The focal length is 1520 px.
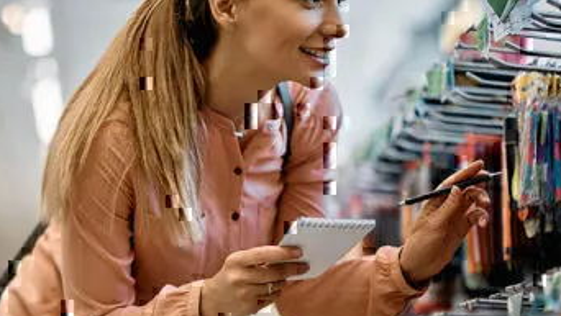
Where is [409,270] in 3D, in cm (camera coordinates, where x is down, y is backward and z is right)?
(21, -279, 23)

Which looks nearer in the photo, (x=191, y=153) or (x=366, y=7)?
(x=191, y=153)

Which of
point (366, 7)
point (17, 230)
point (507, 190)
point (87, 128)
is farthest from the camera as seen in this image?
point (17, 230)

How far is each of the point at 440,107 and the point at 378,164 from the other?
32.0 inches

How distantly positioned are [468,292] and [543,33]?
0.93 metres

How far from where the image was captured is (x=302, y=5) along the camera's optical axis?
8.72 feet

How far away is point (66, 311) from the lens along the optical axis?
9.21 feet

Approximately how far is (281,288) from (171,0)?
1.93 ft

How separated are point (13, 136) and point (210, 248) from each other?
12.4 m

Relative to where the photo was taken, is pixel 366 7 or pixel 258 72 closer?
pixel 258 72

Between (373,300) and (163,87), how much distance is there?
0.56 metres

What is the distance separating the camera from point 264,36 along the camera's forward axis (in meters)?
2.67

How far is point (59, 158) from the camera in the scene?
2.68 metres

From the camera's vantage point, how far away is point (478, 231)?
11.9 ft

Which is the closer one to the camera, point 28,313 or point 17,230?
point 28,313

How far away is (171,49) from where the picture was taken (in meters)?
2.73

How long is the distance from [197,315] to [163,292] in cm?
10

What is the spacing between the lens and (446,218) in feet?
8.95

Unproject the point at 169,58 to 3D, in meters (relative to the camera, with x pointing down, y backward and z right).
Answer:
(-0.18, -2.73, -0.20)

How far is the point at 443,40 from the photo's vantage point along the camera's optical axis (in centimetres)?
543

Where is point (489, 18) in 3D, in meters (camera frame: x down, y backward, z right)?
(-0.27, -3.01, 0.41)

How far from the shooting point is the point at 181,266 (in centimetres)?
279

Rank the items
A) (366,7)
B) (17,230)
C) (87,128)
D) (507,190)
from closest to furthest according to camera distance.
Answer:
(87,128) < (507,190) < (366,7) < (17,230)
